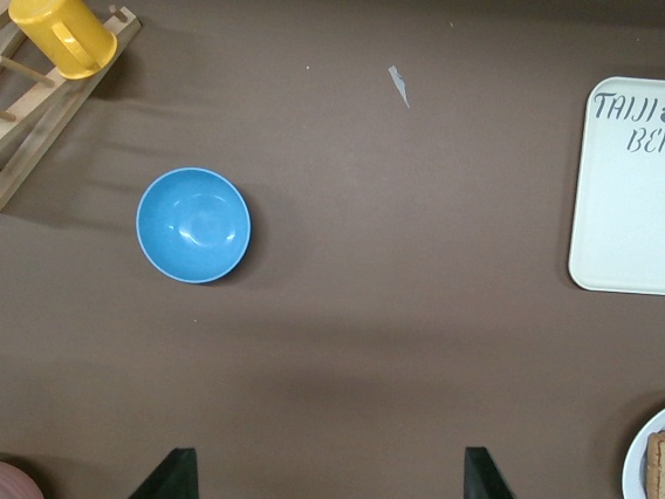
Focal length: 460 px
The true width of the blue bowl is 13 centimetres.
